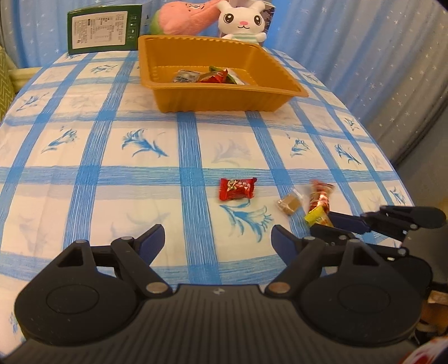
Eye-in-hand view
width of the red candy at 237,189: 0.8 inches
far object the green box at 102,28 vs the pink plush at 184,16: the pink plush
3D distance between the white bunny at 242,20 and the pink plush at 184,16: 6.1 inches
